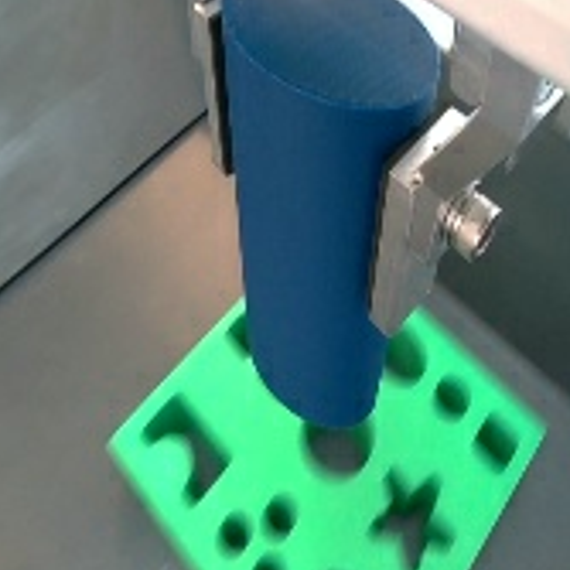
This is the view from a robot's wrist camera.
Give the depth of point (35,486) relative to the camera. Use inches. Number only.

16.7

Depth to point (414,336), please. Use inches. Number only.

16.8

What's the depth to point (93,29)? Use inches. Number only.

22.0

Tell me whether point (486,564) is closer to the camera than point (162,138).

yes

